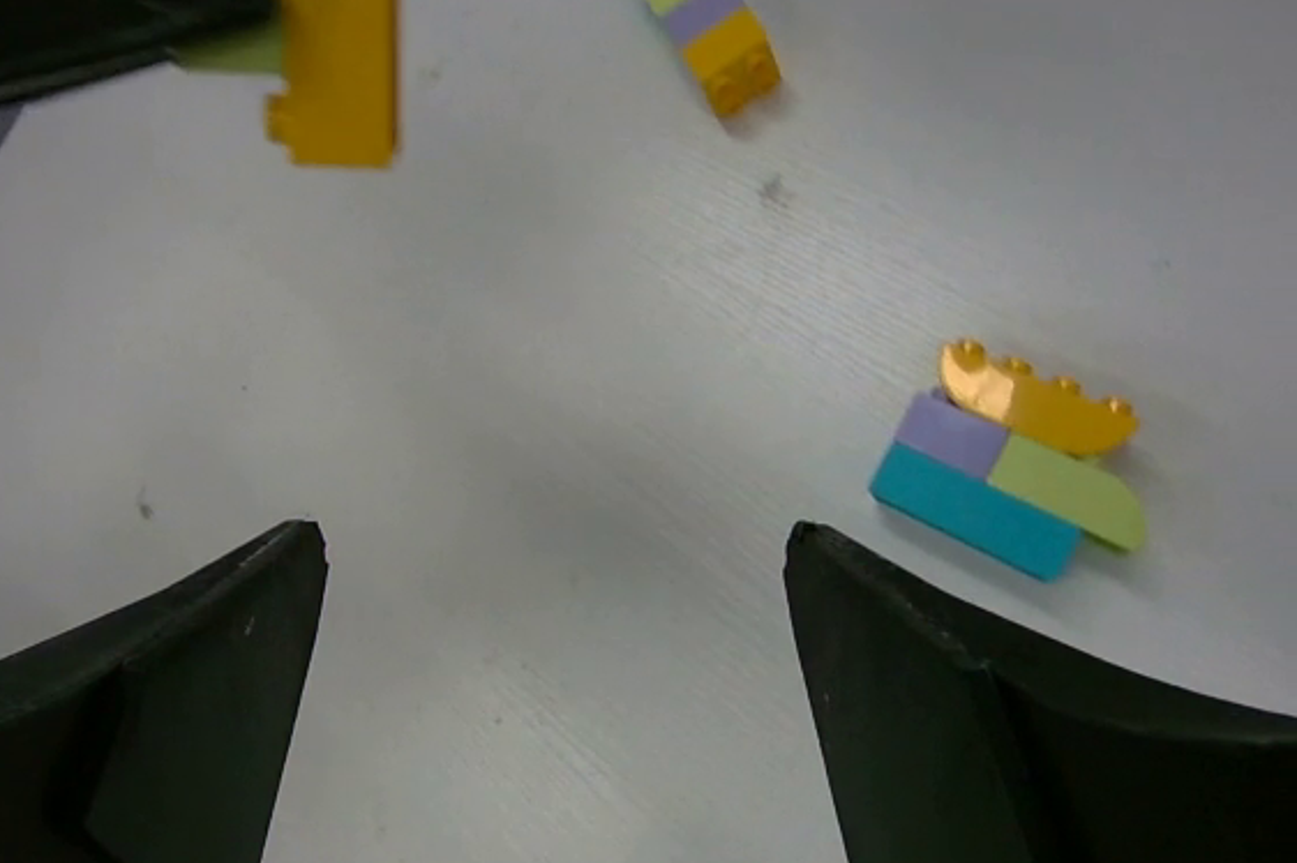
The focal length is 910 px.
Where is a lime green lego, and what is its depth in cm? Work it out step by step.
Location: (1062, 485)
Edges: (1061, 518), (1089, 462)
Size in pixels = sqrt((1089 - 1061)**2 + (518 - 462)**2) = 63 px
Physical size ~ 1.9 cm
Depth = focal length * physical size / size in pixels = 910 * 1.9 / 63 = 27.4 cm
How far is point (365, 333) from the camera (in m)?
0.444
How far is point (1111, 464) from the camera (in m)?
0.307
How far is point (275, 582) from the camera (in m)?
0.127
